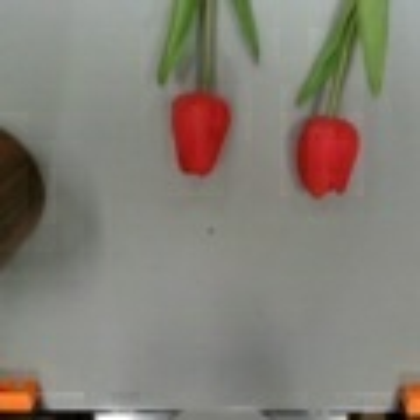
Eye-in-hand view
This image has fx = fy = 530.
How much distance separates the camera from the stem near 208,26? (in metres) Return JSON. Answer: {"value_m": 0.290}
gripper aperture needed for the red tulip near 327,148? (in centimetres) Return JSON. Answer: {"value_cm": 3.1}
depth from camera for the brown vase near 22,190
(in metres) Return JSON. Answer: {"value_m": 0.298}
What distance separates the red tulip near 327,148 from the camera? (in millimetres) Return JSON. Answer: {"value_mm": 291}
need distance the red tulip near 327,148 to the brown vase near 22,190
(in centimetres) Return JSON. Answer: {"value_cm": 17.0}
